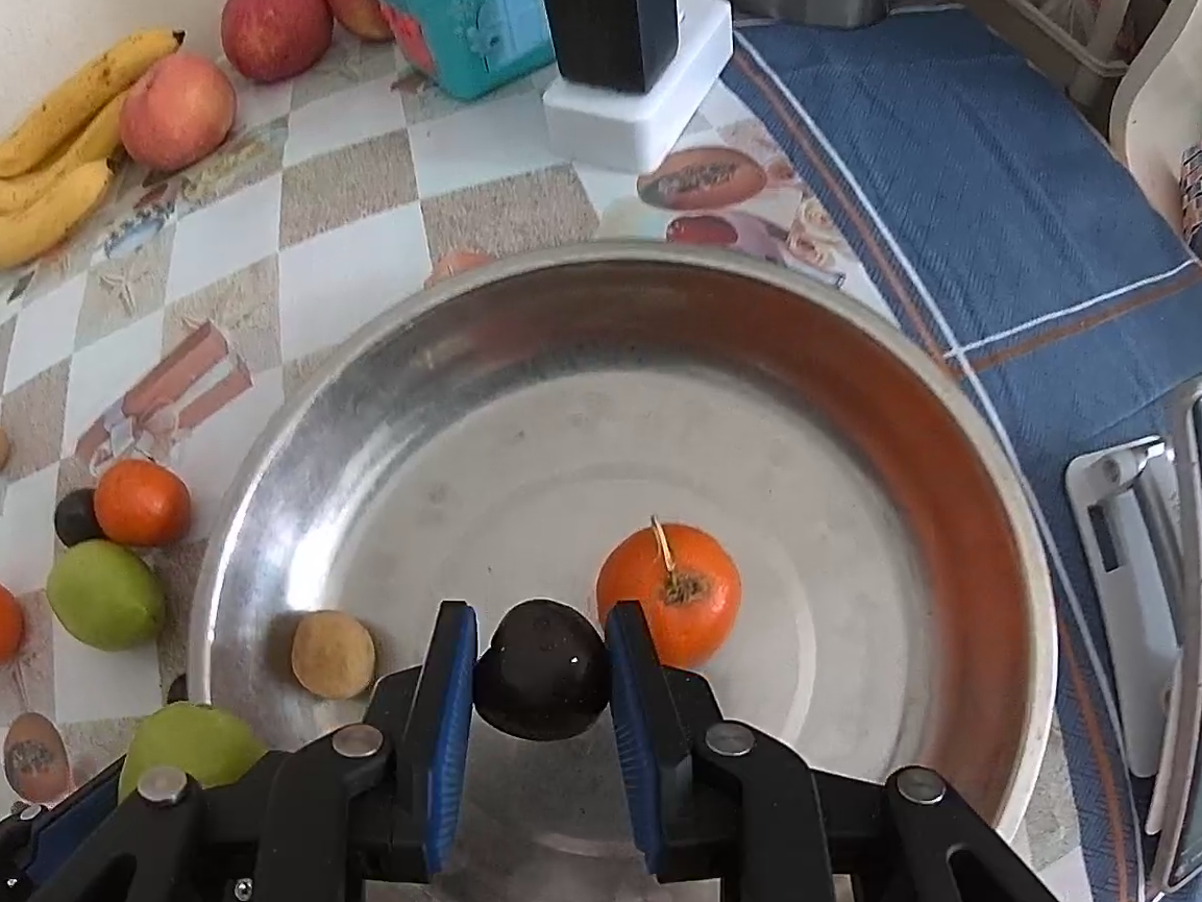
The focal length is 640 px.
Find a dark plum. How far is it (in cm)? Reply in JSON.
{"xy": [541, 669], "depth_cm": 11.1}
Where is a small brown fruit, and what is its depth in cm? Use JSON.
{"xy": [333, 655], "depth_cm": 16.7}
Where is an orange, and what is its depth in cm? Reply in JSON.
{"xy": [668, 593], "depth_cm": 14.4}
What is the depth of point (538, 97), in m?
0.271
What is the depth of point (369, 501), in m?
0.198
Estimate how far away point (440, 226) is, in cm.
24.4
